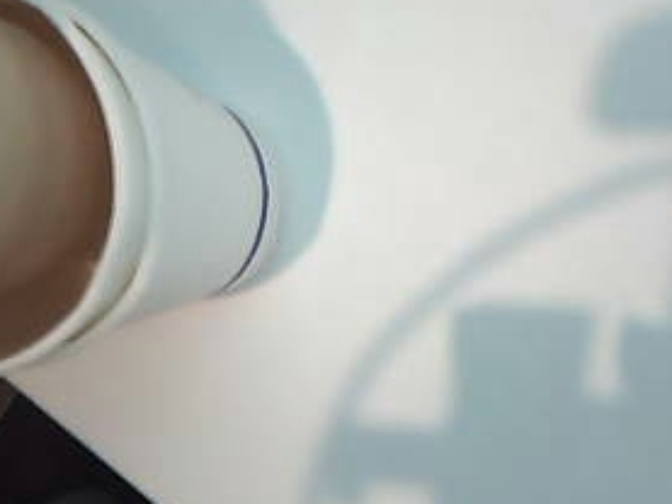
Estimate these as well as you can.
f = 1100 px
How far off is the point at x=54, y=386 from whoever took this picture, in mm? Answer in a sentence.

In this image, the depth of the point at x=54, y=386 is roughly 310 millimetres.

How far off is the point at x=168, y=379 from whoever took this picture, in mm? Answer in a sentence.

In this image, the depth of the point at x=168, y=379 is roughly 301 millimetres.

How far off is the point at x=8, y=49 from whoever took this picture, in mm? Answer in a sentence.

In this image, the depth of the point at x=8, y=49 is roughly 167 millimetres.

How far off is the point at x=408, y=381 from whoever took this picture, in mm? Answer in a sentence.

In this image, the depth of the point at x=408, y=381 is roughly 286 millimetres.

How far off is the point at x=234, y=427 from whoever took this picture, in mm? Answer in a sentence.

In this image, the depth of the point at x=234, y=427 is roughly 298 millimetres.

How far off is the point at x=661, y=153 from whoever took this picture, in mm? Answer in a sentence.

In this image, the depth of the point at x=661, y=153 is roughly 268 millimetres.

